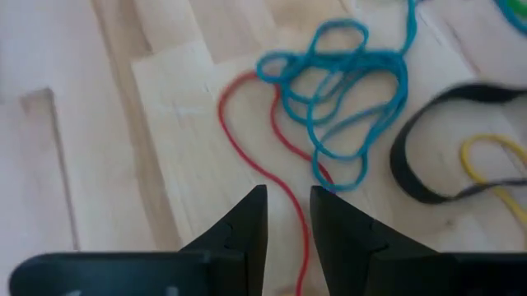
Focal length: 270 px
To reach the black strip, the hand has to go right.
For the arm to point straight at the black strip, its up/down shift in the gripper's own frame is 1.4 inches up.
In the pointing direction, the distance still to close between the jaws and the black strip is 1.8 inches.
